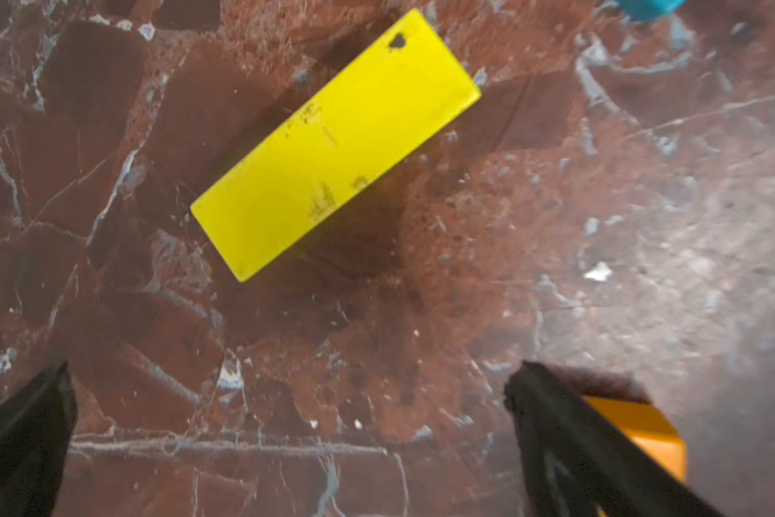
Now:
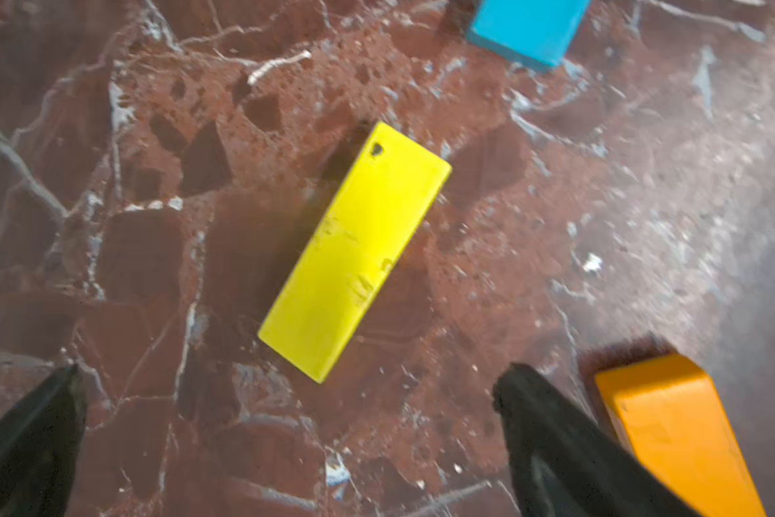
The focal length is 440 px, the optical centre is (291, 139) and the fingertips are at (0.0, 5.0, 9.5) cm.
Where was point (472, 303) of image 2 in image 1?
[440, 265]
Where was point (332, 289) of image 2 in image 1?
[288, 187]
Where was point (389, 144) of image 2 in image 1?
[415, 39]
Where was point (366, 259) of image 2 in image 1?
[339, 169]
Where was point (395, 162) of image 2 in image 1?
[414, 65]
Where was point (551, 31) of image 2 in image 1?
out of view
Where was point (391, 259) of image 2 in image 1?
[367, 179]
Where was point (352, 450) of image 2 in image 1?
[254, 363]
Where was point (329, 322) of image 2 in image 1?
[272, 222]
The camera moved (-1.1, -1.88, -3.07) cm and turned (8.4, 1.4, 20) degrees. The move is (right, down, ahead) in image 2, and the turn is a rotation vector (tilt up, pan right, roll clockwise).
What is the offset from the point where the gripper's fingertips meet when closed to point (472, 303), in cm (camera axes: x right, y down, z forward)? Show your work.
Same point in image 1: (440, 265)
Lens distortion: small, but non-square pixels can throw off triangulation
Depth by eye ~ 16.3 cm
Right of the camera ~ 6.7 cm
Down from the camera ~ 5.7 cm
From the fingertips = (right, down, depth) - fingertips = (6.7, 5.7, 16.3) - (0.0, 5.0, 9.5) = (6.7, 0.7, 6.8) cm
Would the fingertips close on that exact spot? no
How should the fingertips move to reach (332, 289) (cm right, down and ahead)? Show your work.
Same point in image 1: (288, 187)
Lens distortion: small, but non-square pixels can throw off triangulation
Depth by eye ~ 16.1 cm
Right of the camera ~ 1.5 cm
Down from the camera ~ 5.1 cm
From the fingertips = (right, down, depth) - fingertips = (1.5, 5.1, 16.1) - (0.0, 5.0, 9.5) = (1.5, 0.1, 6.6) cm
Would the fingertips close on that exact spot? no
